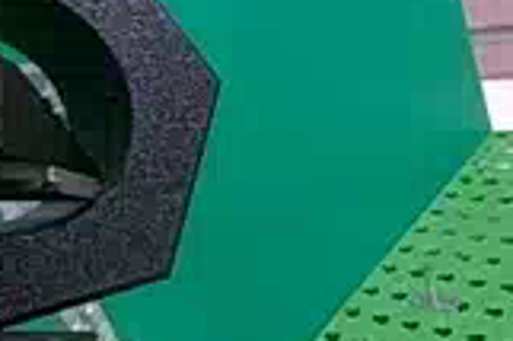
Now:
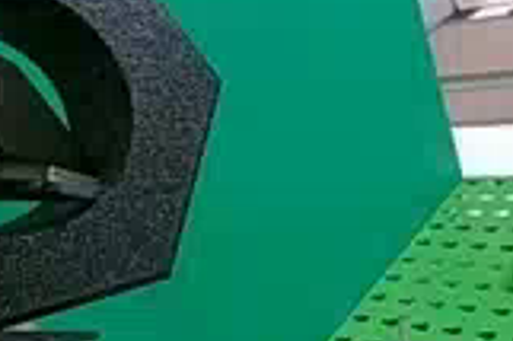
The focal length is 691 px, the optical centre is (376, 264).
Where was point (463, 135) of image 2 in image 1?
[493, 88]
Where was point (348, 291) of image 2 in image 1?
[376, 243]
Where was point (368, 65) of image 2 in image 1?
[397, 19]
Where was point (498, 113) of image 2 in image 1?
out of view
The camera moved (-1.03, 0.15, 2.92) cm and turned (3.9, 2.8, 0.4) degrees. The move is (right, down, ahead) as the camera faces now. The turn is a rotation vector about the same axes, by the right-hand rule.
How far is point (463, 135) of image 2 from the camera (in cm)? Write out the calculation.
In image 1: (493, 88)
Lens distortion: small
Without the rotation = (493, 88) rotated by (-3.9, -2.8, -0.4) degrees = (456, 138)
Parallax in x = 456 - 463 = -7 px, too small to triangulate
Depth ≈ 176.5 cm
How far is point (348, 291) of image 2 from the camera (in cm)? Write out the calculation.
In image 1: (376, 243)
Lens distortion: small
Without the rotation = (376, 243) rotated by (-3.9, -2.8, -0.4) degrees = (342, 290)
Parallax in x = 342 - 348 = -6 px, too small to triangulate
Depth ≈ 101.2 cm
